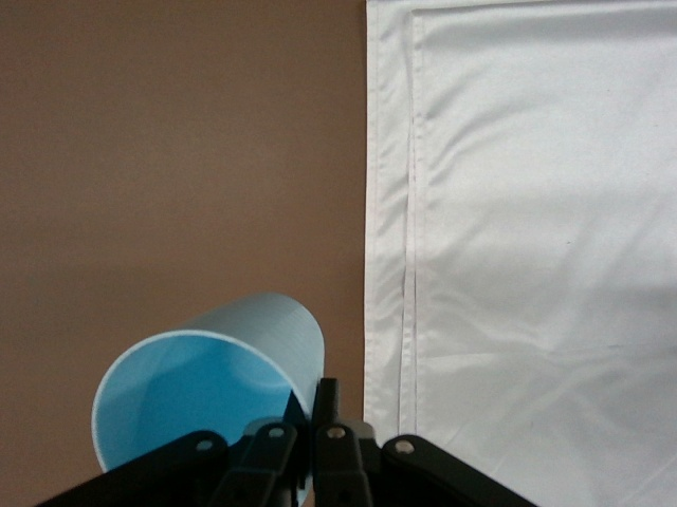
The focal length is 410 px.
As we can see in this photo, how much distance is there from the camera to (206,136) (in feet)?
1.400

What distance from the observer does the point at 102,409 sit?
14.2 centimetres

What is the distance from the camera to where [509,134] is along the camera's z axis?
416mm

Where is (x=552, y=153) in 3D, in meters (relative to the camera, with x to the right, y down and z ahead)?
(0.216, -0.107, 0.417)

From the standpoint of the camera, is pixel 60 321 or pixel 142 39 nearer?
pixel 142 39

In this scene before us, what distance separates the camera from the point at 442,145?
419mm

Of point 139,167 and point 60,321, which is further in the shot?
point 60,321

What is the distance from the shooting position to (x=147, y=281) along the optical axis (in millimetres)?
456

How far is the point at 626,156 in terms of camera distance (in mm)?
415

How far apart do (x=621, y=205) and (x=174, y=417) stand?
45.8 centimetres

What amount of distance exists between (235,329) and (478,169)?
35.5 cm

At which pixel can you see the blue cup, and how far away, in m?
(213, 386), 0.202 m

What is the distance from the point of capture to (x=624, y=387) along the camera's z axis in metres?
0.460

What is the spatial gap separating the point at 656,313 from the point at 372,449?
46.7 centimetres

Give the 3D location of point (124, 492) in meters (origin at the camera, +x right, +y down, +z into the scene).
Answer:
(-0.049, 0.053, 0.091)

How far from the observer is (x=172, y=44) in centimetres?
41.1

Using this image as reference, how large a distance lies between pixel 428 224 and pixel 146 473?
374 mm
